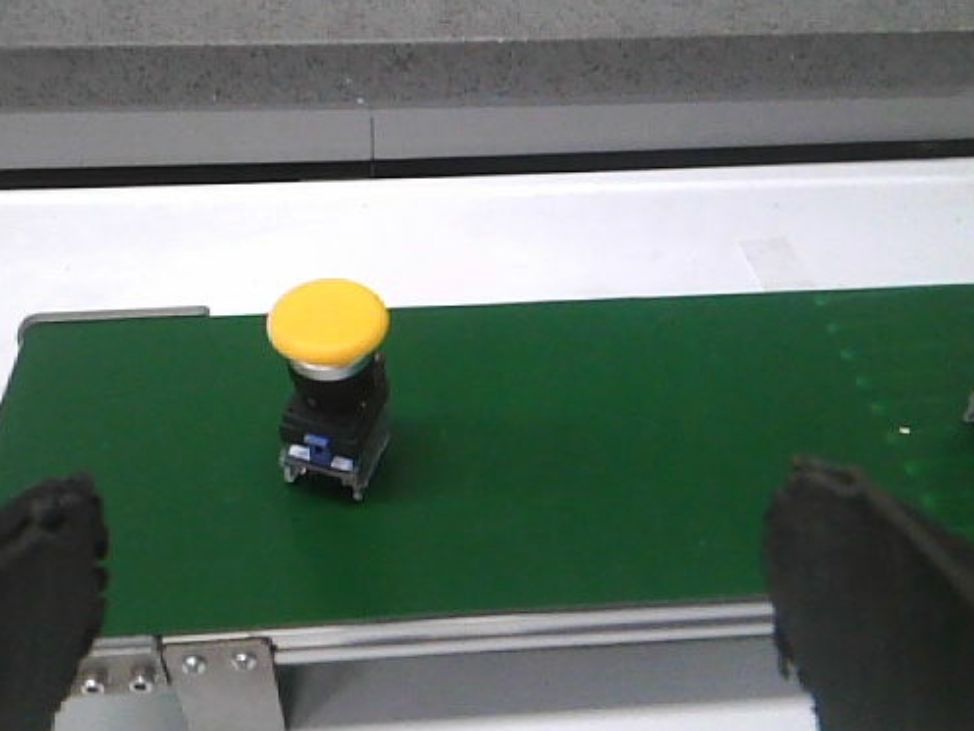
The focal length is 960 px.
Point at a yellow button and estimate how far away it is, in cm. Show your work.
Pixel: (330, 322)
Edge pixels: (267, 322), (389, 322)
Apparent size = 389 - 267 = 122 px
True size ≈ 3.8 cm
Depth = focal length × true size / apparent size = 960 × 3.8 / 122 = 29.9 cm
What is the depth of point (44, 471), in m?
0.350
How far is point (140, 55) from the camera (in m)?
0.533
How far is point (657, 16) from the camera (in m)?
0.559
